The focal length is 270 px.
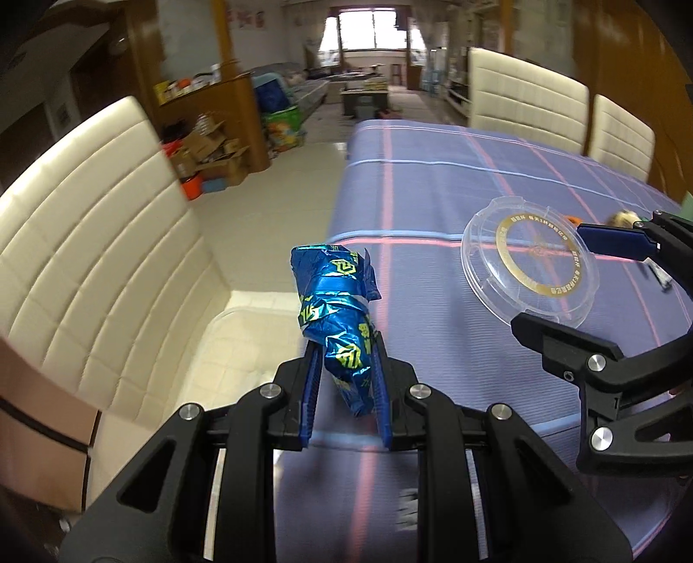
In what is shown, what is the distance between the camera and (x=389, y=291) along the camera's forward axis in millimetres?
198

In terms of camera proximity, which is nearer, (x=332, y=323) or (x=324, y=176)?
(x=332, y=323)

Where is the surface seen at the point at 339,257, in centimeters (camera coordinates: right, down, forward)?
(-0.3, -1.0, 12.7)

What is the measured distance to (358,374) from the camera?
96 mm

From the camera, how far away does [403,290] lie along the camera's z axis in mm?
198

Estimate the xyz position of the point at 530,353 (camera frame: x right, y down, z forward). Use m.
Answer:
(0.132, 0.053, 0.151)

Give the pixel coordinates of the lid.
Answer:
(531, 264)

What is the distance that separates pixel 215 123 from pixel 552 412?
246.5cm

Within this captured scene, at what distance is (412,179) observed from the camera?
0.309 metres

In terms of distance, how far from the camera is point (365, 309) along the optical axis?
0.113 meters

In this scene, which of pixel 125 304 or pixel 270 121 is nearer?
pixel 125 304

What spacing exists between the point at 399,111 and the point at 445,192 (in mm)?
3639

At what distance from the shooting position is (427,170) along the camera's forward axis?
32.3 cm

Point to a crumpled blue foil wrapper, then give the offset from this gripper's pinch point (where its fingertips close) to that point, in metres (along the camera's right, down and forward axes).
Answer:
(336, 303), offset (-0.003, -0.024, -0.022)

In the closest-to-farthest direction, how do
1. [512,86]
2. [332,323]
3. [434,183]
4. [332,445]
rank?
[332,323] → [332,445] → [434,183] → [512,86]

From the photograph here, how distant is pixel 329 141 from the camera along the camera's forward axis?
249.3 cm

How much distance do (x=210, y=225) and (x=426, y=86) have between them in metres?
5.175

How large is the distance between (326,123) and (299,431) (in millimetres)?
3526

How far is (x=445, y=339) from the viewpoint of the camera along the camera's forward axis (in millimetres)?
167
